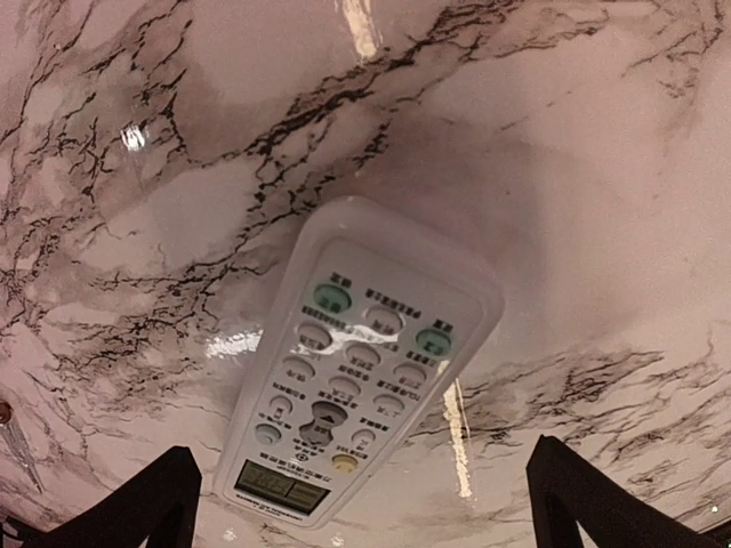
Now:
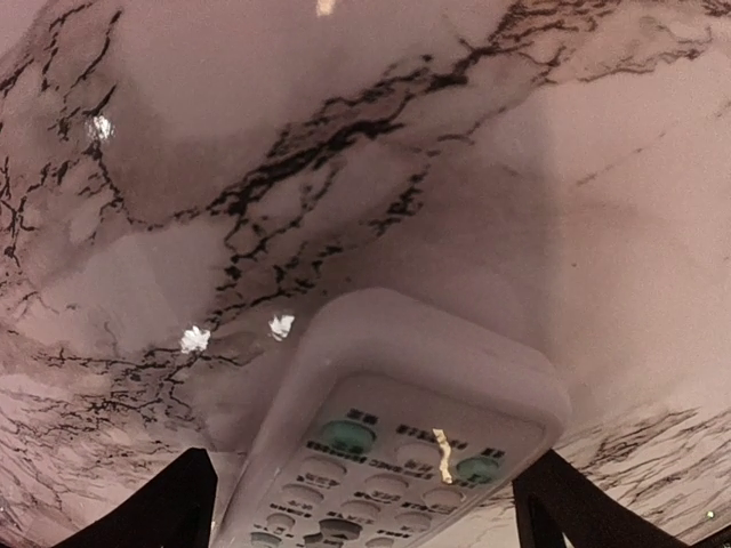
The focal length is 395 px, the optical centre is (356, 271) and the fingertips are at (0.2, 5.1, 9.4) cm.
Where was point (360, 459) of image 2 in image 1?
[341, 325]
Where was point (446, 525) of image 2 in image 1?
[416, 417]
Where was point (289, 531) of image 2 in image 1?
[288, 419]
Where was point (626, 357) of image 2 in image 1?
[567, 278]
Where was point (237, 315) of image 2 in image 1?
[260, 231]
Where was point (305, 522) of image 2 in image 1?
[300, 406]
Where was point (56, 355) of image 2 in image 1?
[111, 279]
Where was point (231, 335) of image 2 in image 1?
[255, 248]
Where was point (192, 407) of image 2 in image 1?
[219, 318]
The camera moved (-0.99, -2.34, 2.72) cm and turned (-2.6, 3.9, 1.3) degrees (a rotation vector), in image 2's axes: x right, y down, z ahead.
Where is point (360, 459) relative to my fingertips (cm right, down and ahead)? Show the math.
Match in image 1: (341, 325)
Lens distortion: too large to triangulate
Depth ≈ 6.1 cm
Right of the camera ≈ 0.1 cm
Down from the camera ≈ 3.2 cm
Offset = (right, down, depth) − fingertips = (0.1, 3.2, 6.1) − (0.2, 5.1, 9.4) = (-0.1, -1.9, -3.3) cm
Between the fingers? no
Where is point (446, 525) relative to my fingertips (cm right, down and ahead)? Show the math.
Match in image 1: (416, 417)
Lens distortion: too large to triangulate
Depth ≈ 7.4 cm
Right of the camera ≈ 2.0 cm
Down from the camera ≈ 5.7 cm
Offset = (right, down, depth) − fingertips = (2.0, 5.7, 7.4) − (0.2, 5.1, 9.4) = (1.8, 0.6, -2.0) cm
Between the fingers? yes
